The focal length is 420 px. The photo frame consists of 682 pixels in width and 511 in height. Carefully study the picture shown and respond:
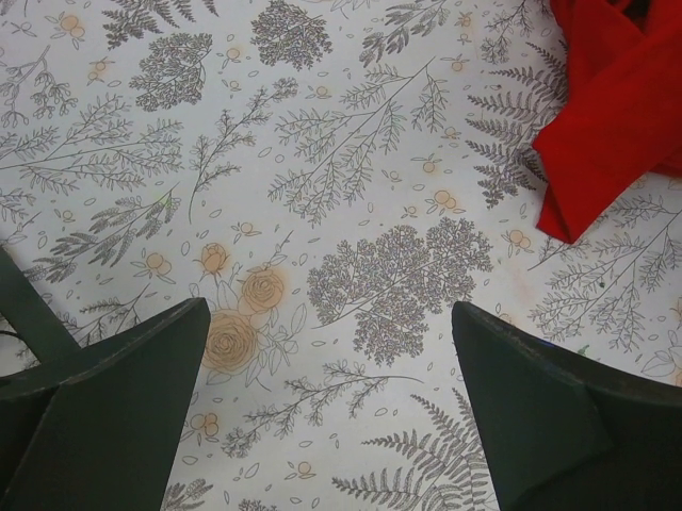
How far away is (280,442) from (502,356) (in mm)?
194

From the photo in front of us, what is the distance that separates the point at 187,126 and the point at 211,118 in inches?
0.71

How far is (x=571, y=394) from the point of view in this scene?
75 mm

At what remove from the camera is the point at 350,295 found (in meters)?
0.281

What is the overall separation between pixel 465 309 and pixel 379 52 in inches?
9.87

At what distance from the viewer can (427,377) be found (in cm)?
27.4

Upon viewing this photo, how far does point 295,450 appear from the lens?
26.0 cm

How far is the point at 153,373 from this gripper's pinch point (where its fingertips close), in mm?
63

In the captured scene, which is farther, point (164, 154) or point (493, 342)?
point (164, 154)

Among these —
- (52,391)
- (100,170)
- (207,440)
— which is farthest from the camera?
(100,170)

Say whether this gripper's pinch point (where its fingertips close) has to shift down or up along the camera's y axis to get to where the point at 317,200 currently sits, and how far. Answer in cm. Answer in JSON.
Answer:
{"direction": "up", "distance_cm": 5.9}

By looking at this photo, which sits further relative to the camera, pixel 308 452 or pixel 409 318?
pixel 409 318

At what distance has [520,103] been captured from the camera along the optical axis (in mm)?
318

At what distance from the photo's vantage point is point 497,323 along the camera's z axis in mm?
118

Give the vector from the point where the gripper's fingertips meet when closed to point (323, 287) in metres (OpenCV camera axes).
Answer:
(-0.005, 0.001, 0.131)

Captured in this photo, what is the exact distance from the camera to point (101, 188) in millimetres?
283

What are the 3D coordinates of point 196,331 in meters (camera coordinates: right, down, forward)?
(-0.046, 0.024, 0.140)

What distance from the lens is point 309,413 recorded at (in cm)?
26.5

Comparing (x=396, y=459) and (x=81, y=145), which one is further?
(x=81, y=145)

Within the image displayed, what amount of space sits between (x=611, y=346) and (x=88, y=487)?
0.317m

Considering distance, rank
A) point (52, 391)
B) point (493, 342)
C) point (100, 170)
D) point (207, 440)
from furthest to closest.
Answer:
point (100, 170) > point (207, 440) > point (493, 342) > point (52, 391)

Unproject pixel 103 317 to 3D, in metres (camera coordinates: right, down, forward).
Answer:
(-0.147, 0.038, 0.267)

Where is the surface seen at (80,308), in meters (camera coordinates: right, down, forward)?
(-0.162, 0.031, 0.267)

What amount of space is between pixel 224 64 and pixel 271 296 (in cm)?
17.6

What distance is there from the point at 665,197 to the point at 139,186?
1.261 ft

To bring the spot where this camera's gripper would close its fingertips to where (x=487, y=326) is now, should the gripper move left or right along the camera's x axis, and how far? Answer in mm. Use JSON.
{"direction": "right", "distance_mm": 45}

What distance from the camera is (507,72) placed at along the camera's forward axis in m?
0.322
